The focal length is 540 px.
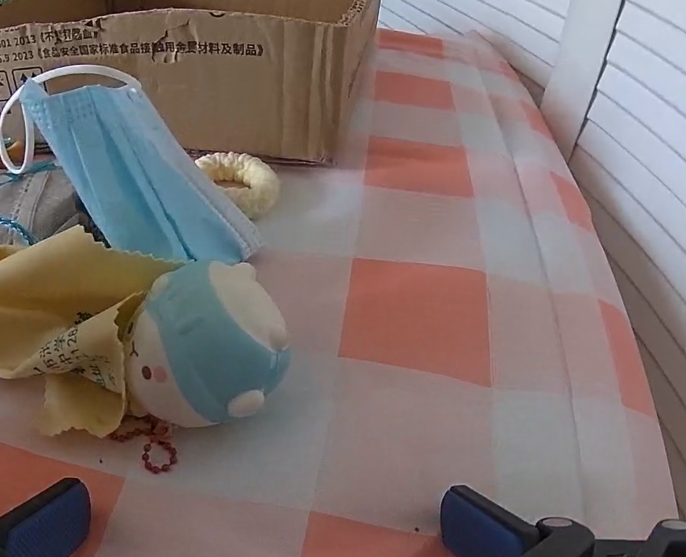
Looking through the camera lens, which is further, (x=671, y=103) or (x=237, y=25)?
(x=671, y=103)

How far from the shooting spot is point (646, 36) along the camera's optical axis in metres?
0.301

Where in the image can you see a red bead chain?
(154, 445)

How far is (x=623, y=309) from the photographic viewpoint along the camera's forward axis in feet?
0.757

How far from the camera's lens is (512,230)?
25.4 cm

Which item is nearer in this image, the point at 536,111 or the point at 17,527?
the point at 17,527

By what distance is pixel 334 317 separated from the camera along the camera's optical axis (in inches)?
7.80

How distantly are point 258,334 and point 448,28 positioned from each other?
57.8cm

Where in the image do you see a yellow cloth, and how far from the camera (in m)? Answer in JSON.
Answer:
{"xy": [44, 313], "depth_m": 0.149}

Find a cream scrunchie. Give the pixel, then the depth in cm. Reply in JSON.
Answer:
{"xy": [238, 175], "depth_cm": 25.7}

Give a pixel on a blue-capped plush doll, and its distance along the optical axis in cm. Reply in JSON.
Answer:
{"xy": [212, 357], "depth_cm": 13.5}

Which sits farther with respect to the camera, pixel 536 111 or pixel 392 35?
pixel 392 35

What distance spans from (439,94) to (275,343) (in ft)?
0.944

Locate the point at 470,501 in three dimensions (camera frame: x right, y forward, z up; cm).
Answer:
(3.1, 11.8, -5.1)

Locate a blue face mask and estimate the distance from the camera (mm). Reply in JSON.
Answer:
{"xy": [132, 175], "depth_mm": 167}

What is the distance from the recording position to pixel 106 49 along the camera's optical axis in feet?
0.758

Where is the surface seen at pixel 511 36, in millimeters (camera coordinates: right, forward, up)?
(174, 492, 247)

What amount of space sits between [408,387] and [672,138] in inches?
10.54

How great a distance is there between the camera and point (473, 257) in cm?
23.3

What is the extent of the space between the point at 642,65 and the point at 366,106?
0.196 meters

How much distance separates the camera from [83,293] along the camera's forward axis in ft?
0.488

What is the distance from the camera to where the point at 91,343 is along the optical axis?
13.9 cm
